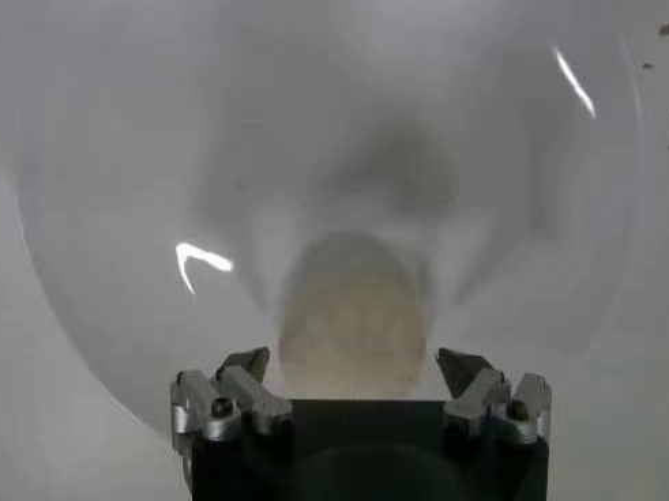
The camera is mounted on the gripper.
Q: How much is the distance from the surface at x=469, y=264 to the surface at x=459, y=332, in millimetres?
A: 41 millimetres
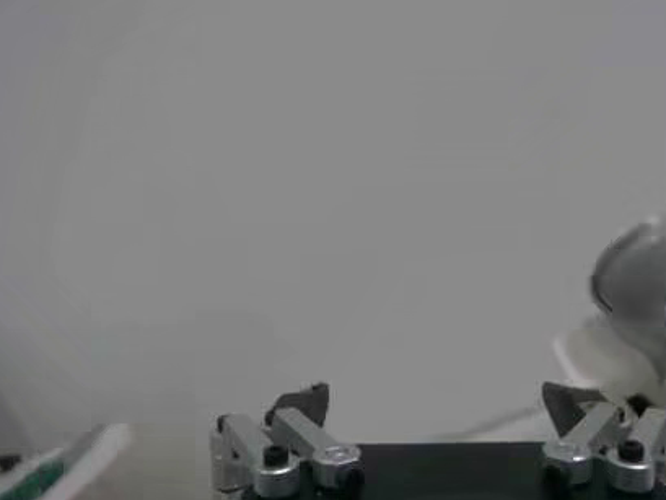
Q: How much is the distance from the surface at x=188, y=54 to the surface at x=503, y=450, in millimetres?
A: 582 millimetres
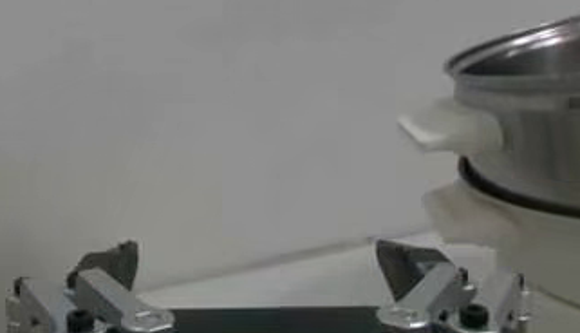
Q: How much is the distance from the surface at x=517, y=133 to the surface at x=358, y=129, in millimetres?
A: 364 millimetres
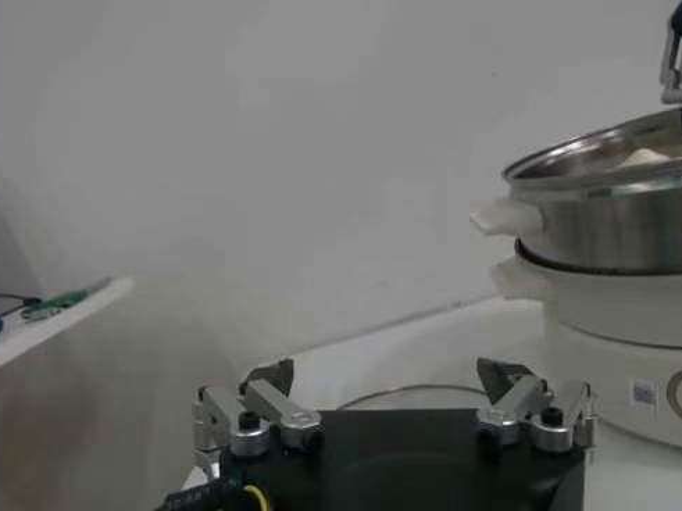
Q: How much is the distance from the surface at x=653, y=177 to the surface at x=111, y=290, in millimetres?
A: 595 millimetres
